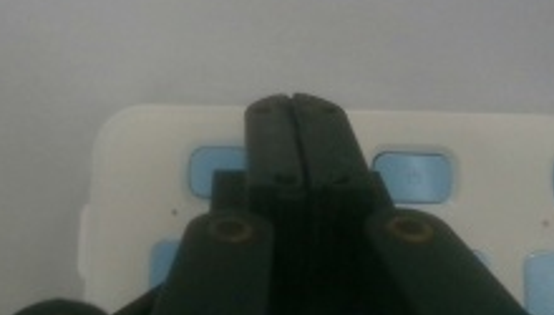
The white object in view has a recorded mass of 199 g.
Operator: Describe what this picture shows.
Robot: A closed dark gripper is seen in front of a white object with rounded corners and several blue rounded rectangles, on a plain grey background.
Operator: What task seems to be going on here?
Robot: The gripper appears to be positioned over a flat object, but the exact task isn't clear.
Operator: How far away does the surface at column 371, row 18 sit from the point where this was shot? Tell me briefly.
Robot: Looks like 161 millimeters.
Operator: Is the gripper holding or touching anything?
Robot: Nothing clearly visible
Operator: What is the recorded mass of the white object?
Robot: The white object's recorded mass is 199 g.
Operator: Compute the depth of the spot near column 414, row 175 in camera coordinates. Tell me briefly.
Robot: Looks like 129 millimeters.
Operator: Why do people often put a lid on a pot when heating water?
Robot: A lid keeps the heat in, so the water boils sooner.
